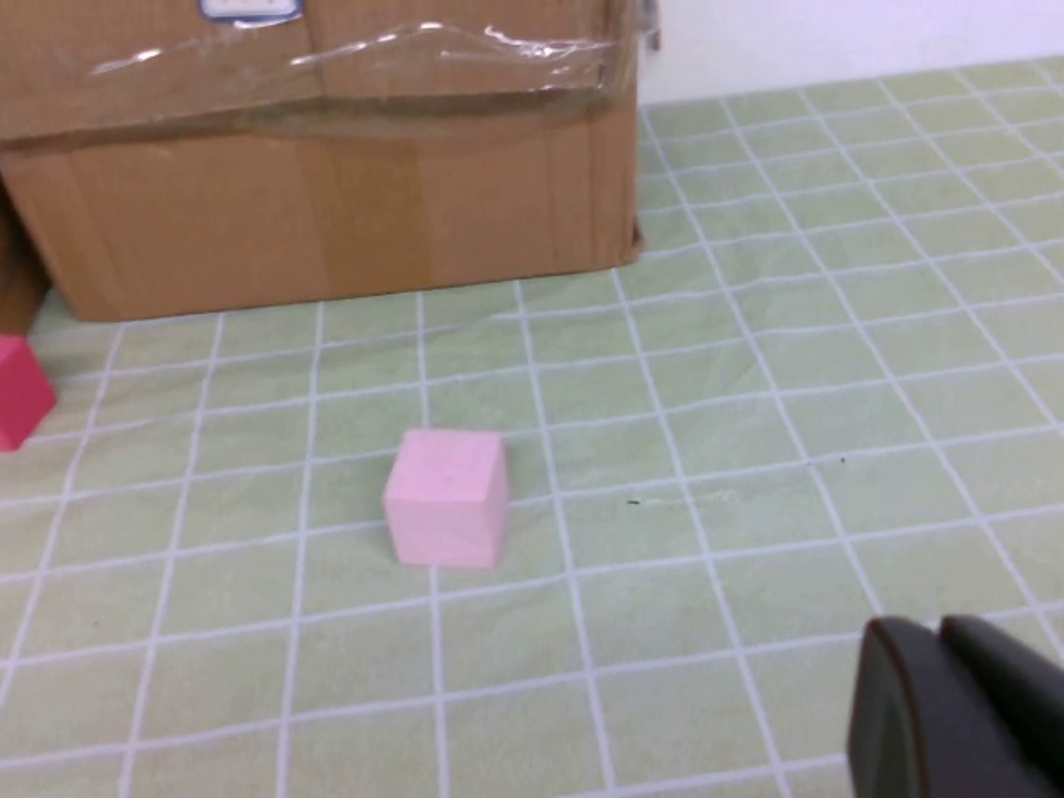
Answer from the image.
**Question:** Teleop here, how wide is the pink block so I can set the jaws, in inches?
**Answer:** About 1.7 in

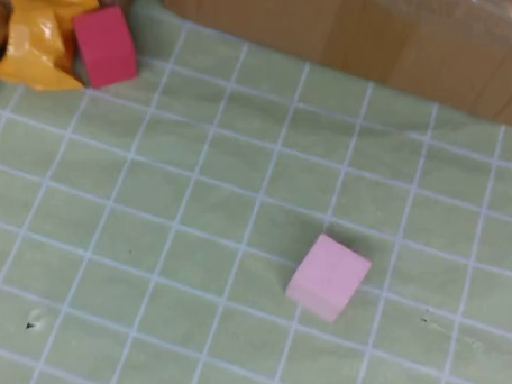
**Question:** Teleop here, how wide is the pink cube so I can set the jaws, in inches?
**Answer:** About 1.4 in

